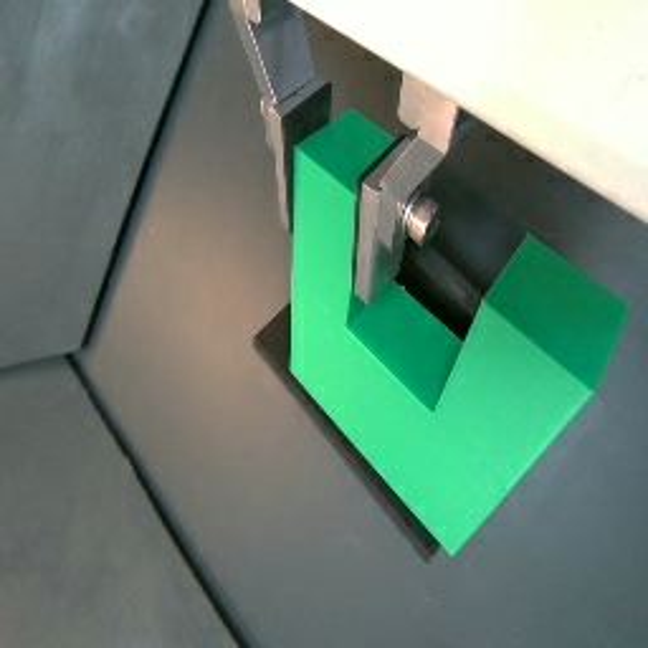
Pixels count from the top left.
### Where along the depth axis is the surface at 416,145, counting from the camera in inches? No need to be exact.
I'd estimate 4 inches.

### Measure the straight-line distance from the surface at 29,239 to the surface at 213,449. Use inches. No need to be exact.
approx 7 inches

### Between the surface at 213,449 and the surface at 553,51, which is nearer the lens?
It looks like the surface at 553,51 is nearer.

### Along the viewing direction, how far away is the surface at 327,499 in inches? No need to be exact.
The camera is 9 inches from the surface at 327,499.

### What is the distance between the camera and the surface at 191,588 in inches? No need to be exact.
Approximately 11 inches.

